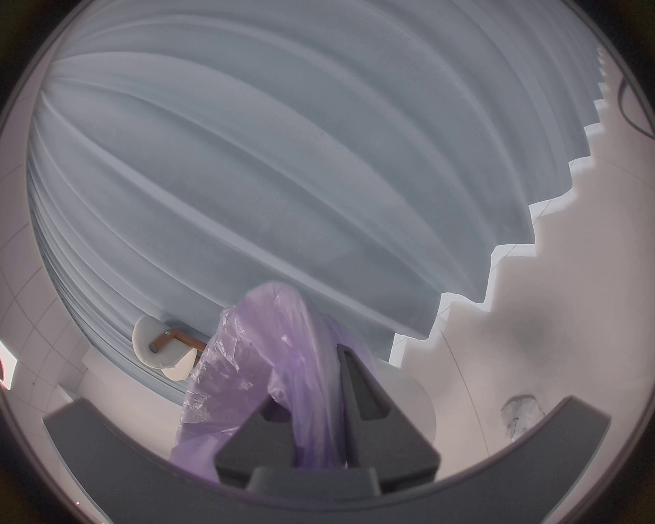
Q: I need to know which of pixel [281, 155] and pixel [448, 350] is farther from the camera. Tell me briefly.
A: I'd go with pixel [448, 350].
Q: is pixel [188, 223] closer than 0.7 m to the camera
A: yes
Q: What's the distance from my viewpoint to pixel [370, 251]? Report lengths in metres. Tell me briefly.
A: About 0.391 m.
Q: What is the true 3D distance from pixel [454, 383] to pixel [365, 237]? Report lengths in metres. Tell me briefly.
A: Just about 0.454 m.
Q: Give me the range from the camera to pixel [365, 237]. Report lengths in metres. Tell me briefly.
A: It's 0.389 m away.
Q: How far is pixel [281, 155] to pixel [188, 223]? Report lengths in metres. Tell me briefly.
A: About 0.292 m, straight-line.
